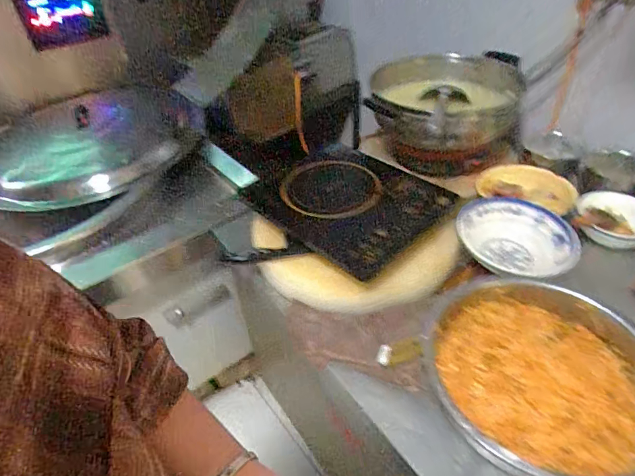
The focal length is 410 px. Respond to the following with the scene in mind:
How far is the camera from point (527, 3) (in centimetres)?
90.7

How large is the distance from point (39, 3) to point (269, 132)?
811 millimetres

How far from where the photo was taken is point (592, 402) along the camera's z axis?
1.678ft

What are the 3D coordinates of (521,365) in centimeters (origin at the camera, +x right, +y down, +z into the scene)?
(25.9, 16.2, 52.5)

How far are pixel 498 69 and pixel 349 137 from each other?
47.1 cm

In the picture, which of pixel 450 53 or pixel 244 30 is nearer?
pixel 244 30

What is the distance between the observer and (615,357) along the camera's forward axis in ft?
1.877

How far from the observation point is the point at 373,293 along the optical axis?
28.57 inches

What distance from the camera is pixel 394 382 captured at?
0.626 metres

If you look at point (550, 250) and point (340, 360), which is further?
point (550, 250)

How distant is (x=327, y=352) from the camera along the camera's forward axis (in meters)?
0.663

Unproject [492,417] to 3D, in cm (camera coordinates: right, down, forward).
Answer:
(21.1, 21.7, 49.9)

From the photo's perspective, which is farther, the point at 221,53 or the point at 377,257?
the point at 221,53

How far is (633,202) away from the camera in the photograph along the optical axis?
0.825 metres

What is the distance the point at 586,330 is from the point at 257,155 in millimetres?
1087

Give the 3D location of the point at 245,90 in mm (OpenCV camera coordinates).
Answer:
(-194, -395, 1099)

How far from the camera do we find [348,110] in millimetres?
1349

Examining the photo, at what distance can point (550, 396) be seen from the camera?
1.641ft

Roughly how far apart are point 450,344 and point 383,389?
0.126m

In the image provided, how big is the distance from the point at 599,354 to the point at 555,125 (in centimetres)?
63.2

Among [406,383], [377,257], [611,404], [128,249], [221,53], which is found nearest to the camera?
[611,404]

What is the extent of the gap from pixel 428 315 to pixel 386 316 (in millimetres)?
71

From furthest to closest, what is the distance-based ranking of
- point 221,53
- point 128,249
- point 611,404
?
point 128,249, point 221,53, point 611,404
